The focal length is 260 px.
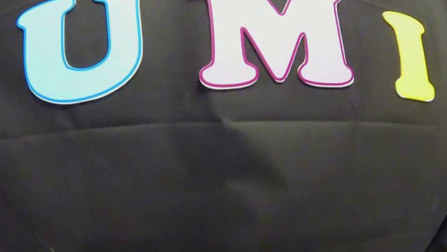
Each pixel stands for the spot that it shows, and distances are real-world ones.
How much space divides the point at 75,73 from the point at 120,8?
18.4cm

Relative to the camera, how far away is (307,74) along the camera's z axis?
0.51m

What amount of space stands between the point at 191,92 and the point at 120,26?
219 mm

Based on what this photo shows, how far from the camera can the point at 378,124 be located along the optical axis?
536mm

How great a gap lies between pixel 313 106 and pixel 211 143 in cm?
23.1

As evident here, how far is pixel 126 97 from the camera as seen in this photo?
484 mm

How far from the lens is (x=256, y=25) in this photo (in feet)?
1.60

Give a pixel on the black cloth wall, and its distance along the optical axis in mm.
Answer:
(196, 177), 512 mm

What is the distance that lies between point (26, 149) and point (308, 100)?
0.63 metres

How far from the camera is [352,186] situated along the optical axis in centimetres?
54.3

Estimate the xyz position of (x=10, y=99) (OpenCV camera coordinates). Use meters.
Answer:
(-0.482, -0.102, 0.448)

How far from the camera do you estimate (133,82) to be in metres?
0.48

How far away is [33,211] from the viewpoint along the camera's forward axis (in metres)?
0.48

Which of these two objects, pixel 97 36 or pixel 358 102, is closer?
pixel 97 36

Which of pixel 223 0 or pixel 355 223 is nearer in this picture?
pixel 223 0

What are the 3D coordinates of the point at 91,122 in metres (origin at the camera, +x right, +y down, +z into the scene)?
(-0.267, -0.019, 0.482)

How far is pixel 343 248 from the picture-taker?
562mm

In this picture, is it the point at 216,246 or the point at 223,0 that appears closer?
the point at 223,0
